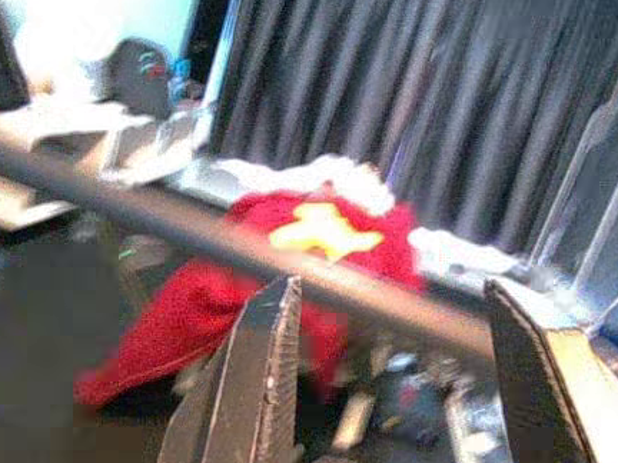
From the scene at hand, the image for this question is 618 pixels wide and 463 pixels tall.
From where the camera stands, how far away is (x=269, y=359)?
83 millimetres

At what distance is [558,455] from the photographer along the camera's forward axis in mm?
76

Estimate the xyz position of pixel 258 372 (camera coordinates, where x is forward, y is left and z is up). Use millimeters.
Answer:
(82, 7, -19)

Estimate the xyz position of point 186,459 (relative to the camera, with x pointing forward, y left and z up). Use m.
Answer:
(0.074, 0.015, -0.028)

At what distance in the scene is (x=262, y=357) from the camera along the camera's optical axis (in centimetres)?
8.4

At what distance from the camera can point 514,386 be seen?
3.64 inches

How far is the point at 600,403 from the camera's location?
0.073m

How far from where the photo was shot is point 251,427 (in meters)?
0.075

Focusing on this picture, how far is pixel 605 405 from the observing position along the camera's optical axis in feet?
0.238

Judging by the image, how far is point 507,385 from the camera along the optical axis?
96 mm
